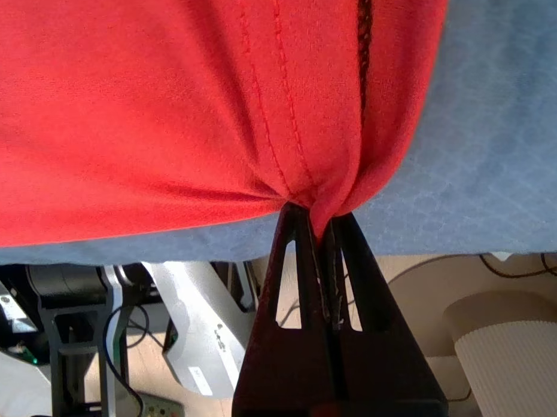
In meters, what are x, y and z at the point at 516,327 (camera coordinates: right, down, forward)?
(0.535, 0.268, 0.862)

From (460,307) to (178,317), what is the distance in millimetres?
702

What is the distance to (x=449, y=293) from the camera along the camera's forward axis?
3.109ft

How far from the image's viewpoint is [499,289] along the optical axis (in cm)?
93.0

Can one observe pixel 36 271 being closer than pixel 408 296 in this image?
Yes

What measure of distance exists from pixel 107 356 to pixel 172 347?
0.348ft

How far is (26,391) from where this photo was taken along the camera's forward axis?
741mm

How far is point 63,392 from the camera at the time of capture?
0.649 m

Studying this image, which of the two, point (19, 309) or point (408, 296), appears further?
point (408, 296)

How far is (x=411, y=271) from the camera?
91.0cm

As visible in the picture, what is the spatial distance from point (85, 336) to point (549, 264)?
0.975 metres

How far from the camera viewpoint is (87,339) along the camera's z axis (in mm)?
659

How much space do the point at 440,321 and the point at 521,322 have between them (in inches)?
7.57

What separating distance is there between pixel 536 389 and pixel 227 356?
2.023ft

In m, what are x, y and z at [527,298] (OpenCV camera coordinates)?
(0.605, 0.218, 0.927)

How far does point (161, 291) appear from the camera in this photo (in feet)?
1.956

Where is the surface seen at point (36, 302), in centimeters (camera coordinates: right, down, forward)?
(-42.7, 16.7, 68.1)

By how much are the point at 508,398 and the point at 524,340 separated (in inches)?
5.29

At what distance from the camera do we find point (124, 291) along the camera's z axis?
647mm

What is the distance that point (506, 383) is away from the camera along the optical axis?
789 mm
